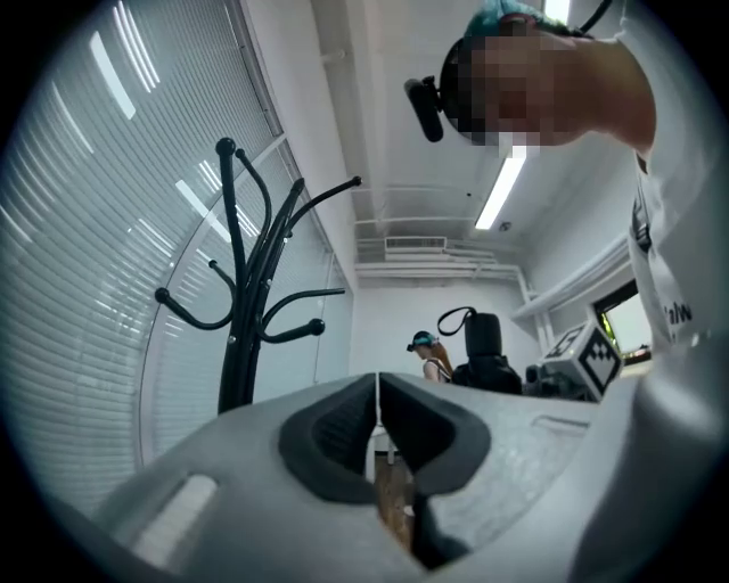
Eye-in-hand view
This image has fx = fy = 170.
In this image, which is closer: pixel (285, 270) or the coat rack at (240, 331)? coat rack at (240, 331)
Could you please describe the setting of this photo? It is an indoor room with white walls, ceiling lights and a wall of glass with blinds.
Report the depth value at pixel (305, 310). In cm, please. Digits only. 139.5
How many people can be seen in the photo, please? Two people
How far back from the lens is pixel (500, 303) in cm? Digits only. 298.1
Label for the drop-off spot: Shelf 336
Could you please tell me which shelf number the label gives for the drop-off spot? The label gives shelf number 336.
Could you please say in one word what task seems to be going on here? Unclear
